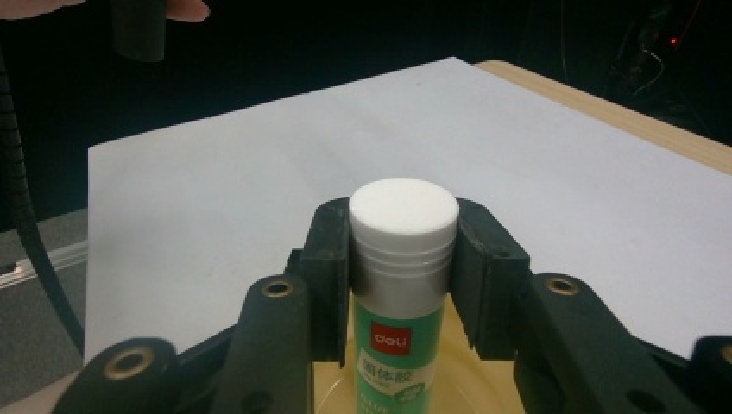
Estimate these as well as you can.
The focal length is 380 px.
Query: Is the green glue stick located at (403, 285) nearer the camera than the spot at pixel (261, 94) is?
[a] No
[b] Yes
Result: [b]
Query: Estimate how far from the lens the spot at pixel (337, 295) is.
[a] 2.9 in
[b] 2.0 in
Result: [a]
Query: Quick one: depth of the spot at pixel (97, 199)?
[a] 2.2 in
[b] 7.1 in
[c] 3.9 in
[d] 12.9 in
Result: [d]
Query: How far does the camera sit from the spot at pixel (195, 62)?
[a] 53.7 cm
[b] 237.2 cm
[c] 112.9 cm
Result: [c]
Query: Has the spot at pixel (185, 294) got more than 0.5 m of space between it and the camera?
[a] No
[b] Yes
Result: [a]
